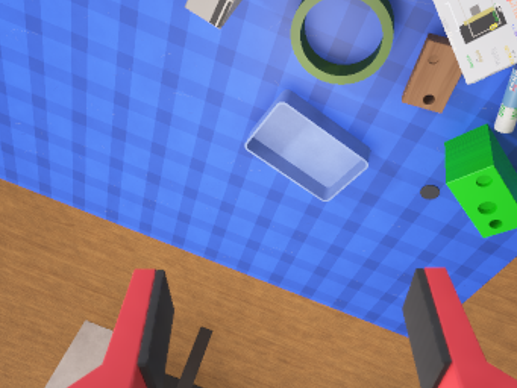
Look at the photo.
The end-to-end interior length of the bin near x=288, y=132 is 119 mm.
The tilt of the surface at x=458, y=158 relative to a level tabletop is 90°.
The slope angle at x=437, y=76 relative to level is 0°.
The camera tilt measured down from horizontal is 46°.
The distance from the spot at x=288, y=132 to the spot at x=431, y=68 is 172 mm.
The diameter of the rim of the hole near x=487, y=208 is 18 mm.
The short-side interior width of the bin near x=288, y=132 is 78 mm.
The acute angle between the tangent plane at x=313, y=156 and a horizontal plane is 0°.
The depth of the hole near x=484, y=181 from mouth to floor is 5 mm.
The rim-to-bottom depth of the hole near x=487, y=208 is 8 mm.
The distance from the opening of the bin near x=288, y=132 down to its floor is 24 mm.
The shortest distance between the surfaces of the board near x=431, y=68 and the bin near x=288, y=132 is 72 mm.
